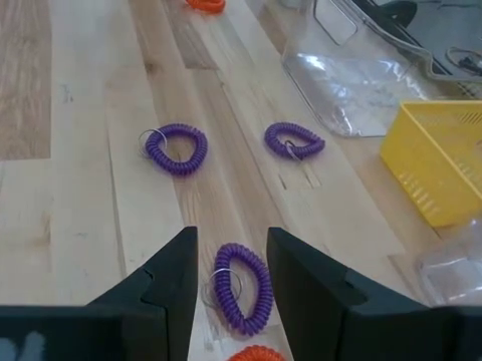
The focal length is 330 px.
Query: Tell me how much farther the gripper must advance to line up with the purple keychain near x=242, y=286. Answer in cm. Digits only.
Result: 8
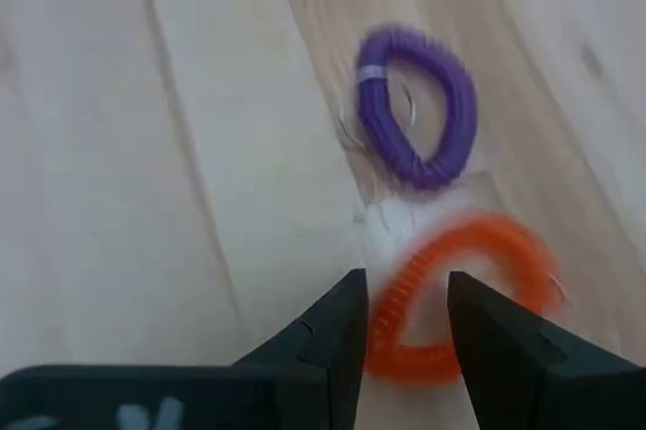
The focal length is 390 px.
Query: Tell me how much farther the gripper must advance to line up with the purple keychain near x=418, y=108. Answer in cm. Digits only.
Result: 4
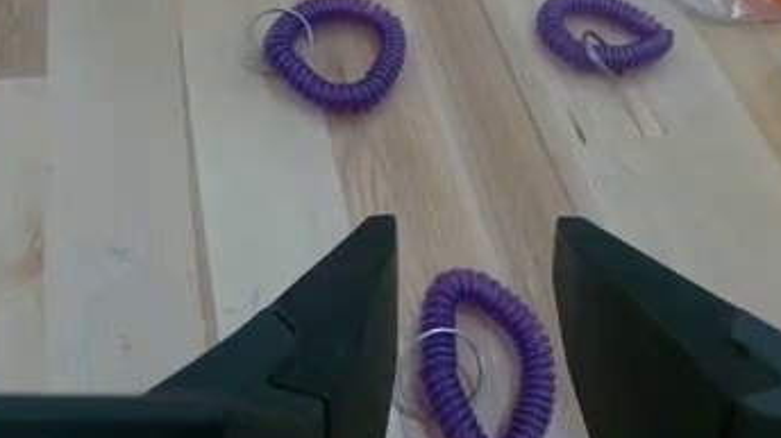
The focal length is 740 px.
Query: Tell me how much farther the gripper must advance to line up with the purple keychain near x=486, y=357. Answer in cm. Digits only.
Result: 8
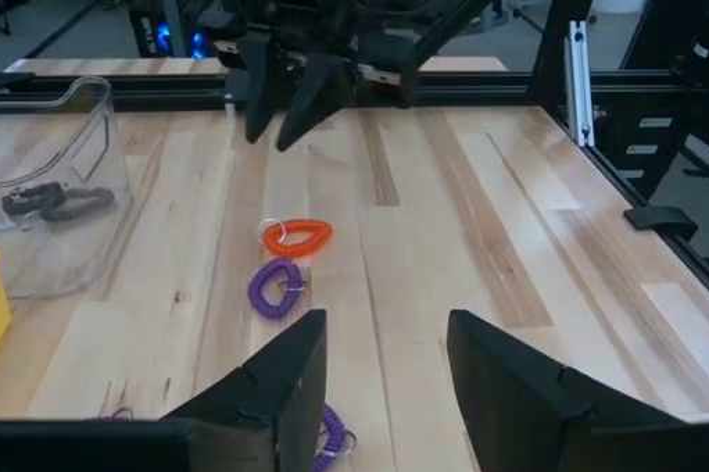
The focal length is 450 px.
Query: Tell me how much farther the gripper must advance to line up with the red-orange spring keychain near x=296, y=238. Answer in cm. Digits only.
Result: 28
